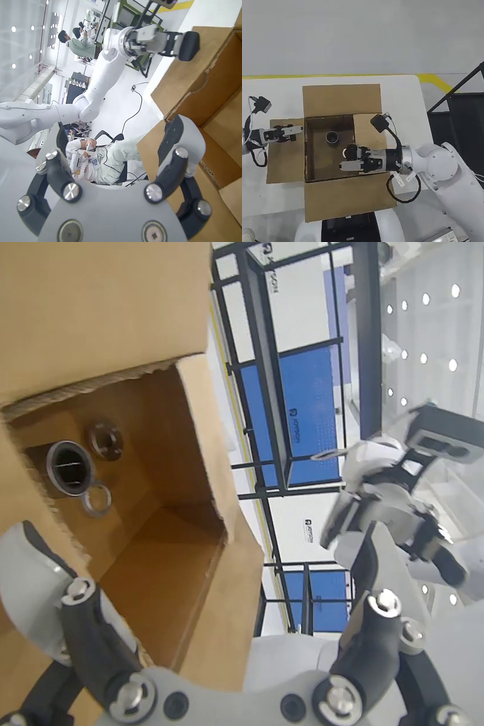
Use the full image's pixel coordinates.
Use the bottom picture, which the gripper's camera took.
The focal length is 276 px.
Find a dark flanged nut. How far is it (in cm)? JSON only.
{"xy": [106, 440], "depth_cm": 36.4}
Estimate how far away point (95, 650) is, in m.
0.07
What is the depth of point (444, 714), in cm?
6.2
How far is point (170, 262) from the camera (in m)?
0.21
